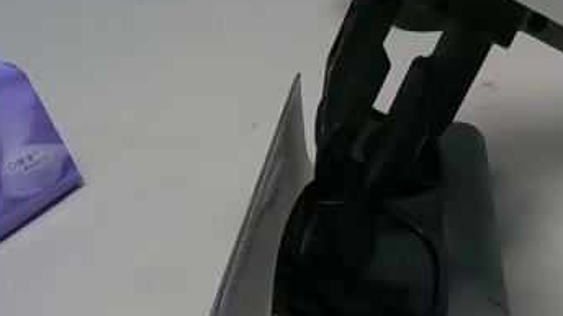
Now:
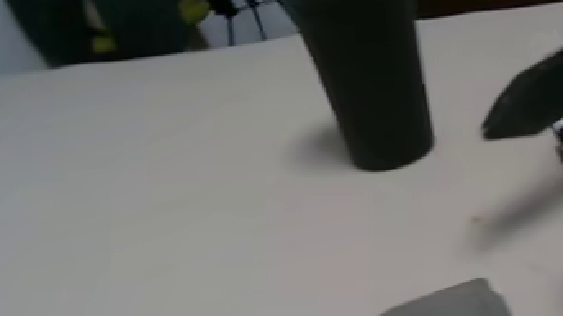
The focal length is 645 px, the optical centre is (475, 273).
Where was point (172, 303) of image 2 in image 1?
[197, 101]
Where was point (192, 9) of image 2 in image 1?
out of view
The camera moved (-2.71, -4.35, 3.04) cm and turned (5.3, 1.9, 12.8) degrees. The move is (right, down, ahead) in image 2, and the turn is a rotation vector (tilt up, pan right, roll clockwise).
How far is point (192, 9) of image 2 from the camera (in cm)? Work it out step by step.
Match in image 1: out of view, so can't triangulate
Depth: about 152.3 cm
